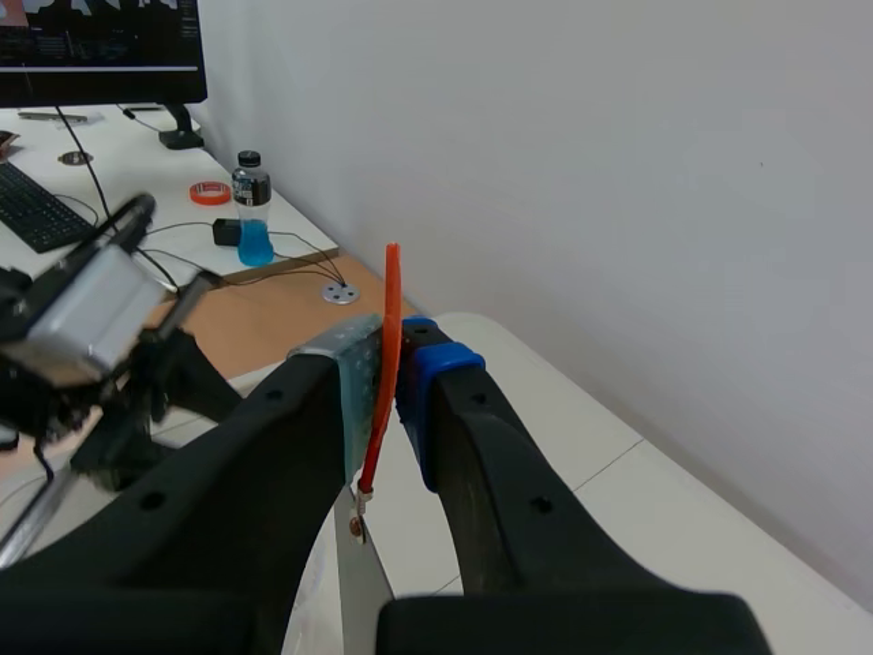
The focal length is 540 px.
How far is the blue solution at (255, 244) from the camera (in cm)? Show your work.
Physical size ≈ 8.9 cm
Opposite edges: (255, 220), (255, 265)
Size in pixels = 265 - 220 = 45 px
Distance = focal length · physical size / size in pixels = 540 · 8.9 / 45 = 106.8 cm
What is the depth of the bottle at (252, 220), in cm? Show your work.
Physical size ≈ 22.4 cm
Opposite edges: (250, 150), (254, 265)
Size in pixels = √((254 - 250)² + (265 - 150)²) = 115 px
Distance = focal length · physical size / size in pixels = 540 · 22.4 / 115 = 105.2 cm
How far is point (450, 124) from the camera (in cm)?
82.6
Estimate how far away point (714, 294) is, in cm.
60.0
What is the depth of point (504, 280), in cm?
84.8
